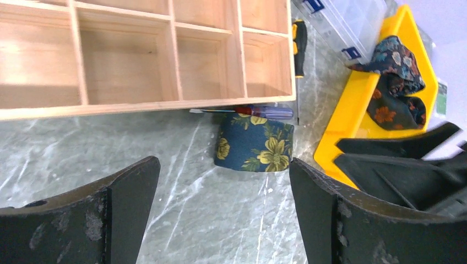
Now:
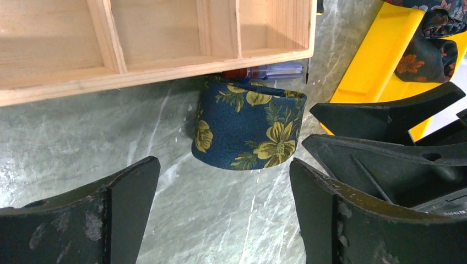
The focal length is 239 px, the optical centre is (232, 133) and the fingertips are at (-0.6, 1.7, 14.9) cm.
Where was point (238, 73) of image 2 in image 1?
[245, 111]
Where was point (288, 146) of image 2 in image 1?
[282, 159]
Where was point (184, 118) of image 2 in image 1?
[208, 143]
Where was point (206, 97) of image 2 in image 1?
[225, 122]
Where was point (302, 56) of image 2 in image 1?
[287, 99]
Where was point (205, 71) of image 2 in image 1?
[225, 103]
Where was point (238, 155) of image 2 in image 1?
[246, 159]
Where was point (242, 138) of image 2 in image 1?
[249, 147]
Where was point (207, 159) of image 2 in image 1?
[226, 164]
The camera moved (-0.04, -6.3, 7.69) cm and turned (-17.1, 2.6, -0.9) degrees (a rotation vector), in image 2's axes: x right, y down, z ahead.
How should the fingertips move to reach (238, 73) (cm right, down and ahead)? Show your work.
Match in image 1: (245, 111)
Lens distortion: small
With the camera's turn undone = (245, 111) rotated by (17.1, -2.6, 0.9) degrees = (236, 35)
Shift in y = 35 − 73 = -38 px
Pixels from centre = 35 − 133 = -98 px
Depth = (focal length × move down − pixels from centre × move ahead) / shift = (239 × (-6.3) − (-98) × 7.69) / (-38) = (-1505.7 − (-753.62)) / (-38) = -752.08 / (-38) = 19.8 cm
Right of the camera = (x − centre x) × depth / focal length = (238 − 232) × 19.8 / 239 = 0.5 cm
Down from the camera = (y − centre y) × depth / focal length = (73 − 133) × 19.8 / 239 = -5.0 cm
From the fingertips = (right, down, depth) − fingertips = (0.5, -5.0, 19.8) − (-0.6, 1.7, 14.9) = (1.1, -6.7, 4.9) cm
Would the fingertips close on that exact spot? no
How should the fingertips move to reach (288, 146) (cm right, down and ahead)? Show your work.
Match in image 1: (282, 159)
Lens distortion: small
With the camera's turn undone = (282, 159) rotated by (17.1, -2.6, 0.9) degrees = (271, 88)
Shift in y = 88 − 146 = -58 px
Pixels from centre = 88 − 133 = -45 px
Depth = (focal length × move down − pixels from centre × move ahead) / shift = (239 × (-6.3) − (-45) × 7.69) / (-58) = (-1505.7 − (-346.05)) / (-58) = -1159.65 / (-58) = 20.0 cm
Right of the camera = (x − centre x) × depth / focal length = (288 − 232) × 20.0 / 239 = 4.7 cm
Down from the camera = (y − centre y) × depth / focal length = (146 − 133) × 20.0 / 239 = 1.1 cm
From the fingertips = (right, down, depth) − fingertips = (4.7, 1.1, 20.0) − (-0.6, 1.7, 14.9) = (5.3, -0.6, 5.1) cm
Would the fingertips close on that exact spot? no
